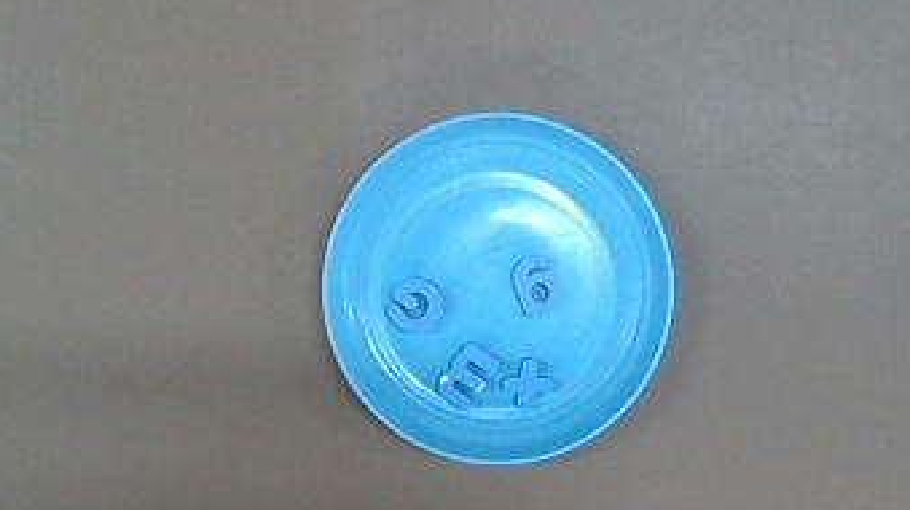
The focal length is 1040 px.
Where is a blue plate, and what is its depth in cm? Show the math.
Location: (497, 269)
Edge pixels: (323, 288), (672, 288)
Span in pixels = 672 − 323 = 349 px
True span ≈ 19.7 cm
Depth = focal length × true span ÷ span in pixels = 1040 × 19.7 ÷ 349 = 58.7 cm
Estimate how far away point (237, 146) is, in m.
0.60
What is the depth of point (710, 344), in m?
0.61
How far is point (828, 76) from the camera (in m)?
0.58
